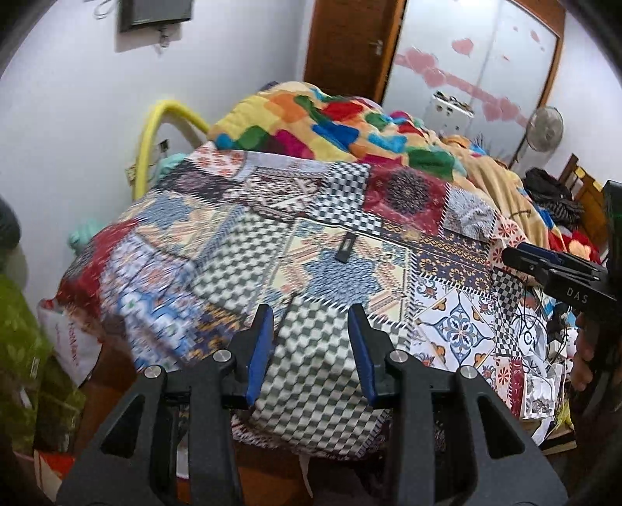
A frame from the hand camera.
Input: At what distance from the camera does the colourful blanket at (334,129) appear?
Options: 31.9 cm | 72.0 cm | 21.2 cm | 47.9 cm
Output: 72.0 cm
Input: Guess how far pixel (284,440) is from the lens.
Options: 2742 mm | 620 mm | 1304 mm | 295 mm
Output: 295 mm
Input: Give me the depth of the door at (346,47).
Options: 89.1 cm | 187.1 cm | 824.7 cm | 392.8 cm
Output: 187.1 cm
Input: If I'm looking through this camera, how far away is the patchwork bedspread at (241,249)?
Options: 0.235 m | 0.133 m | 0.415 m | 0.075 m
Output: 0.415 m
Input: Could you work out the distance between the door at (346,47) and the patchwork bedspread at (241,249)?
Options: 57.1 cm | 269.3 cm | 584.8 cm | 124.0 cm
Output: 269.3 cm
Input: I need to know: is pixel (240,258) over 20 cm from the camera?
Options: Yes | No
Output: Yes
